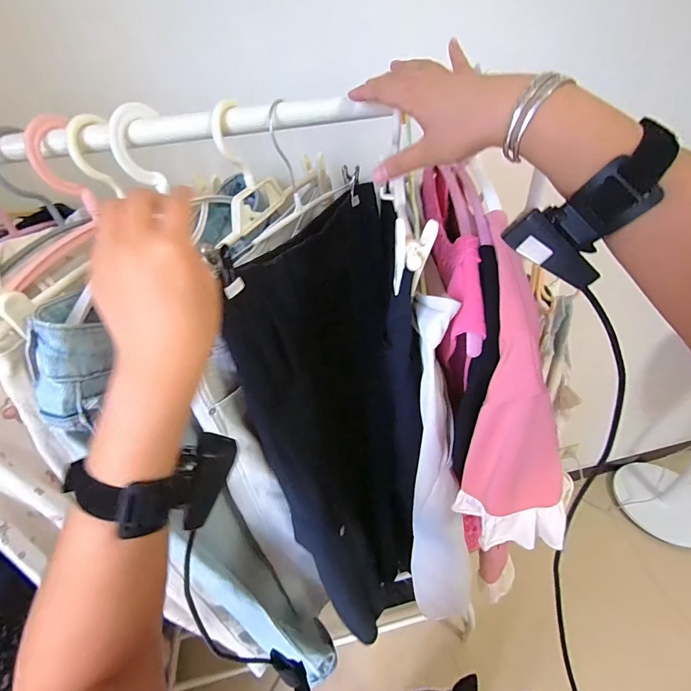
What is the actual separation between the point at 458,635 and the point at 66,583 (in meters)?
1.335

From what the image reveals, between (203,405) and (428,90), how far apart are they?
1.142 ft

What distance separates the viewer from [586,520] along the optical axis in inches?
55.92

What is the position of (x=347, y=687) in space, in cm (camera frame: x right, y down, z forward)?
(0.7, 100.0, 99.9)

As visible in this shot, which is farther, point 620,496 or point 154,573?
point 620,496

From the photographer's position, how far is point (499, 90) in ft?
0.749

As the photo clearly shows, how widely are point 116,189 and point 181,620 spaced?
0.644 metres

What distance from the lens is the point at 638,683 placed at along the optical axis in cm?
126.9

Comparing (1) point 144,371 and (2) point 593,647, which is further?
(2) point 593,647

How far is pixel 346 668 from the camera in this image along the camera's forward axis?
102.2 centimetres

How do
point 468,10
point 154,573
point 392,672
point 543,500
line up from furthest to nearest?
point 392,672 > point 468,10 > point 543,500 > point 154,573

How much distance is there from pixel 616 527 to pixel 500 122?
1.724 metres

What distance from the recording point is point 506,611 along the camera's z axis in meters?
1.107

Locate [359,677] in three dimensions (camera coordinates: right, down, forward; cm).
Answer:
(4.1, 99.1, 102.2)

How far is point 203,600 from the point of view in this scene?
53.6cm

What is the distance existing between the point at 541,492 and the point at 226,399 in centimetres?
34.5

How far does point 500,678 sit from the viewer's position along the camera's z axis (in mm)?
1072

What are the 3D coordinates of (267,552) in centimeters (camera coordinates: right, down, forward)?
(-13.5, 35.9, 59.2)

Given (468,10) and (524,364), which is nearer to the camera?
(524,364)

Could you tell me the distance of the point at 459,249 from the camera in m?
0.322

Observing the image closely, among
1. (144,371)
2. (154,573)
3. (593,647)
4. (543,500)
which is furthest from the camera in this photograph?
(593,647)

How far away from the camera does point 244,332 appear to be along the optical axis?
13.33 inches

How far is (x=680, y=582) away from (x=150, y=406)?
185.9 cm
